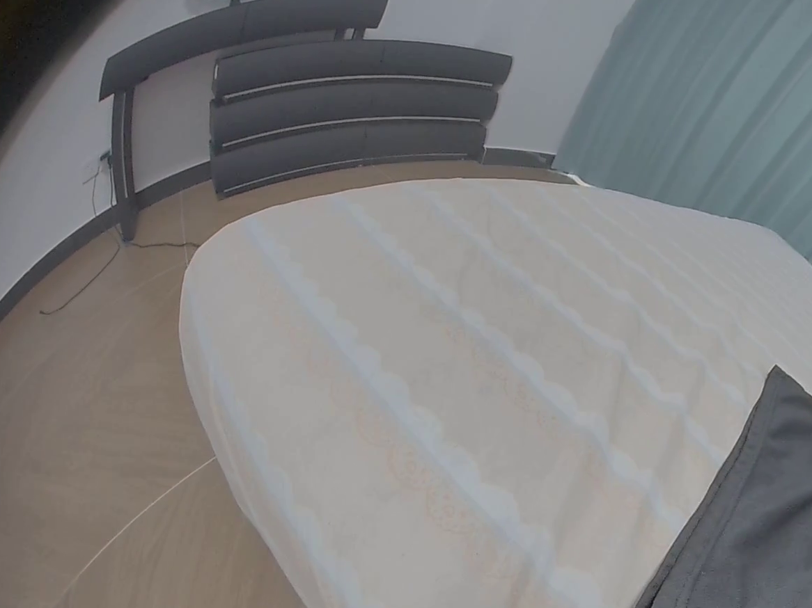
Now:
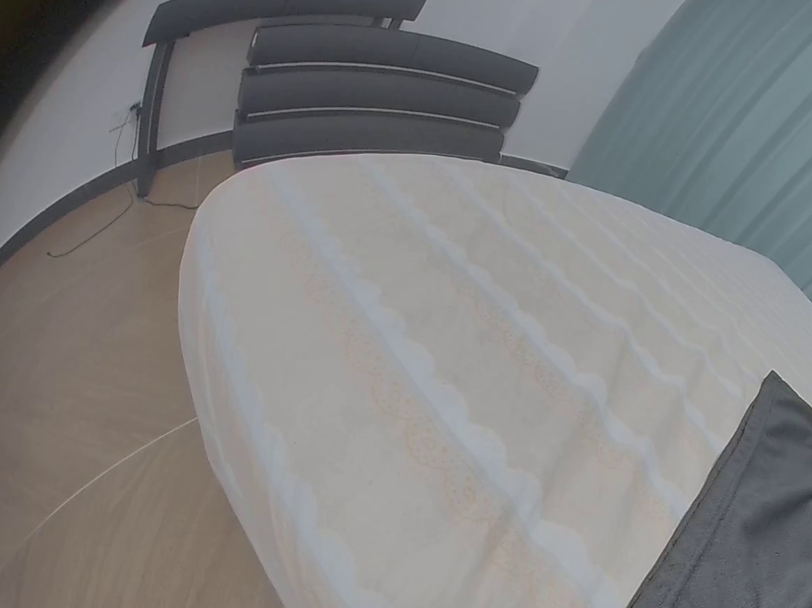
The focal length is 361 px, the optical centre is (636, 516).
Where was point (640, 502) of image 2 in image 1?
[646, 535]
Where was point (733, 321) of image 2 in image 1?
[734, 314]
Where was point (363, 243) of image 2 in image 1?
[355, 301]
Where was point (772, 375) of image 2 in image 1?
[775, 370]
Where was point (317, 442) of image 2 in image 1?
[349, 520]
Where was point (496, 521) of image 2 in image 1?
[516, 575]
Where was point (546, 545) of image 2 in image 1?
[563, 589]
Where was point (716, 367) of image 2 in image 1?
[717, 373]
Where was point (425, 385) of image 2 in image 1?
[436, 451]
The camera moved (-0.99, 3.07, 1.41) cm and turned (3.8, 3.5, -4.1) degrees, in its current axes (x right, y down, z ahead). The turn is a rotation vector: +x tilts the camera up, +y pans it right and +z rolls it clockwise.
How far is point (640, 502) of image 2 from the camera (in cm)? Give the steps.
Match in image 1: (646, 535)
Lens distortion: small
Without the rotation = (646, 535) rotated by (-3.8, -3.5, 4.1) degrees = (622, 559)
Shift in y = 559 - 502 = 57 px
Pixels from centre = 559 - 516 = 43 px
Depth = (focal length · move down - pixels from centre · move ahead) / shift = (361 · 3.07 - 43 · 1.41) / 57 = (1108.27 - 60.63) / 57 = 1047.64 / 57 = 18.4 cm
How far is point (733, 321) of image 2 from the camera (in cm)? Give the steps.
Match in image 1: (734, 314)
Lens distortion: too large to triangulate
Estimated depth ≈ 40.9 cm
